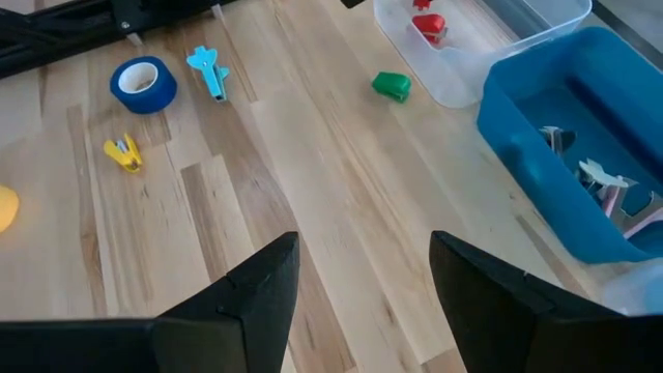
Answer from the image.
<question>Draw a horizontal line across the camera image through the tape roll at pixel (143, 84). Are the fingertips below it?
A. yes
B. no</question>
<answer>A</answer>
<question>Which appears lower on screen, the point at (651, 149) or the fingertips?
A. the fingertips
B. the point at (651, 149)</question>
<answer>A</answer>
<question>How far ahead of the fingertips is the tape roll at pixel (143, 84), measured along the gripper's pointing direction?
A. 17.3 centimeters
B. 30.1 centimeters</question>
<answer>B</answer>
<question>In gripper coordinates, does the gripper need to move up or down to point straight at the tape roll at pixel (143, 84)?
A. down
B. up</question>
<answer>B</answer>
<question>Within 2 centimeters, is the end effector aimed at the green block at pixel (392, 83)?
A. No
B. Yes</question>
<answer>A</answer>
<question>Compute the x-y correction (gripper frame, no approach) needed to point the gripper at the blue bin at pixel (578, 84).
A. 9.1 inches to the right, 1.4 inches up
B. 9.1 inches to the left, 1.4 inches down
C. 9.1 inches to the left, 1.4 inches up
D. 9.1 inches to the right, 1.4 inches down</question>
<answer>A</answer>
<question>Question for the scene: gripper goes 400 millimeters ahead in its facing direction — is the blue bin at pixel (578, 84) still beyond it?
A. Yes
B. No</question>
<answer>B</answer>
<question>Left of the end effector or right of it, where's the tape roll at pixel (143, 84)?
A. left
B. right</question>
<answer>A</answer>
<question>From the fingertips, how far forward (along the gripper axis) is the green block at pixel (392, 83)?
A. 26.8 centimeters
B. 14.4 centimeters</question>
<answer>A</answer>
